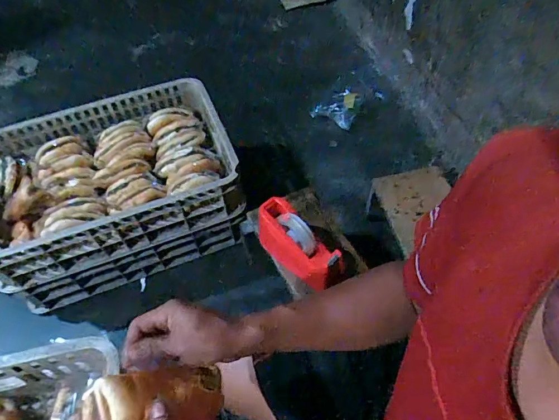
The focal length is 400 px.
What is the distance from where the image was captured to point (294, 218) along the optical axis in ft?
2.448

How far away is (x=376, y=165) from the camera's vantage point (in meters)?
1.334

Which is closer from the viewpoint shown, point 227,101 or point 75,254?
point 75,254

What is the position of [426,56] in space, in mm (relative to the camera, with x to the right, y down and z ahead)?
(440, -458, 1196)

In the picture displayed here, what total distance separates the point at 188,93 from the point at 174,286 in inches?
21.12

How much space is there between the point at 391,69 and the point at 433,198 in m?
0.526

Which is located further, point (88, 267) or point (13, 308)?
point (13, 308)

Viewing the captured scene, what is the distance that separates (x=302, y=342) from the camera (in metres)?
0.456

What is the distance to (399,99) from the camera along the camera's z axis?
1.264 metres

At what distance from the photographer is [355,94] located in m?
1.269

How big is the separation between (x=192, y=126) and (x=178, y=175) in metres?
0.179

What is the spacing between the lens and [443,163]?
1.173m

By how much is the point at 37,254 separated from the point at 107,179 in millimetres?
245

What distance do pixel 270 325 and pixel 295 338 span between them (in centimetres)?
3.5

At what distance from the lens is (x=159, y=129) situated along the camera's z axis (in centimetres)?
110.3

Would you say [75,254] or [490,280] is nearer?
[490,280]

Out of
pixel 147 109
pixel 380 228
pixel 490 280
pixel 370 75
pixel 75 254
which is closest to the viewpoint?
pixel 490 280

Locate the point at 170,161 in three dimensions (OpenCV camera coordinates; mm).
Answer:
(-278, -124, 1018)

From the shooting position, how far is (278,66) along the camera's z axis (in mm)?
1380

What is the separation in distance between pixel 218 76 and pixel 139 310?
0.710 meters

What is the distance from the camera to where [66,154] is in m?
1.048

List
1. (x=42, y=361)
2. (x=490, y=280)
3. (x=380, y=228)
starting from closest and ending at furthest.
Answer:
(x=490, y=280) → (x=42, y=361) → (x=380, y=228)

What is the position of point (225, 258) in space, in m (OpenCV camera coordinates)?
(-0.150, 0.136, 1.113)
